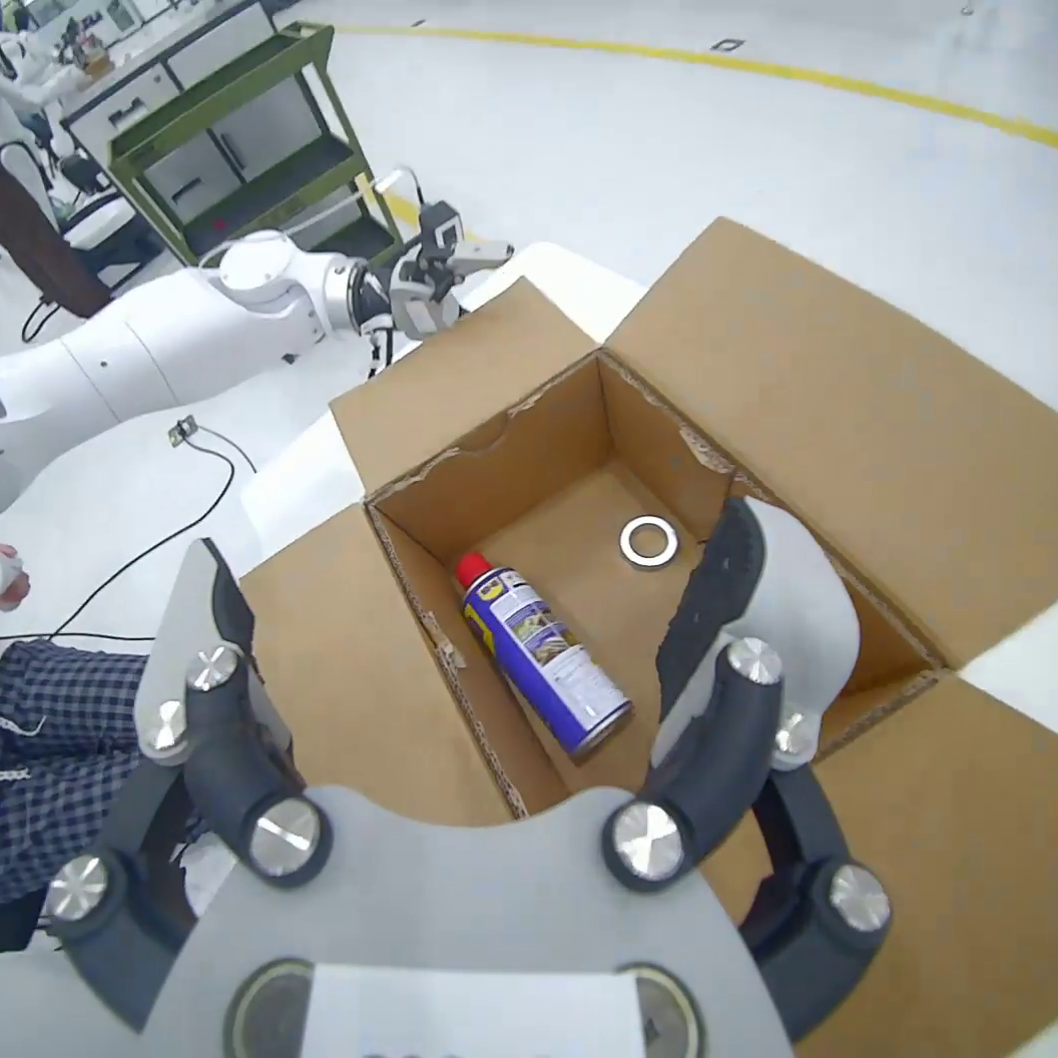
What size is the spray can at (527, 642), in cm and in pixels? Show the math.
Real size ≈ 20.2 cm
Edge pixels: (460, 562), (606, 737)
Apparent size = √((606 - 460)² + (737 - 562)²) = 228 px
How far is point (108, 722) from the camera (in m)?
0.66
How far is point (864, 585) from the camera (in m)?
0.26
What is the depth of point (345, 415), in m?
0.44
